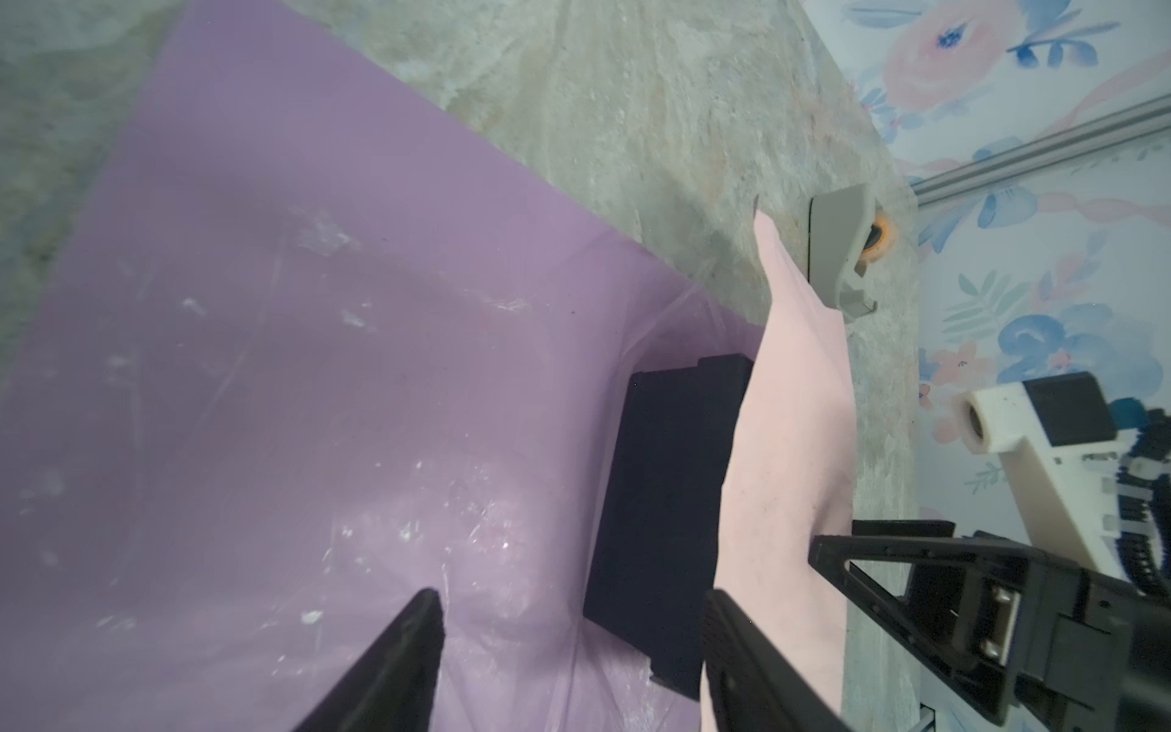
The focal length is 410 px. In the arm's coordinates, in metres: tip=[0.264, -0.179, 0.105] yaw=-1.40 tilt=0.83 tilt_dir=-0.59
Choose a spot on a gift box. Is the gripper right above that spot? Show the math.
Gift box: pixel (665, 507)
Where the gripper would land: (433, 528)
Gap right in the image ≈ 0.095 m
Gap up in the image ≈ 0.002 m
Image right, in the arm's axes = (cos(yaw), sin(yaw)) = (cos(-1.40), sin(-1.40)) = (0.170, -0.985)
Image up, in the arm's axes = (-sin(yaw), cos(yaw)) = (0.985, 0.170)
Move = gap right × image right + gap up × image up = 0.095 × (0.170, -0.985) + 0.002 × (0.985, 0.170) = (0.018, -0.093) m
Target = tip + move = (0.264, -0.179) + (0.018, -0.093) = (0.282, -0.272) m
Length of the move = √(0.018² + (-0.093)²) = 0.095 m
Lined up (within 0.02 m)? 0.095 ≥ 0.02, so no
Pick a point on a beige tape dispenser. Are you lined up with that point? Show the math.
Beige tape dispenser: pixel (836, 254)
Where the gripper would land: (433, 528)
Gap right in the image ≈ 0.359 m
Gap up in the image ≈ 0.184 m
Image right, in the arm's axes = (cos(yaw), sin(yaw)) = (cos(-1.40), sin(-1.40)) = (0.170, -0.985)
Image up, in the arm's axes = (-sin(yaw), cos(yaw)) = (0.985, 0.170)
Move = gap right × image right + gap up × image up = 0.359 × (0.170, -0.985) + 0.184 × (0.985, 0.170) = (0.242, -0.322) m
Target = tip + move = (0.264, -0.179) + (0.242, -0.322) = (0.506, -0.501) m
Length of the move = √(0.242² + (-0.322)²) = 0.403 m
Lined up (within 0.02 m)? 0.403 ≥ 0.02, so no
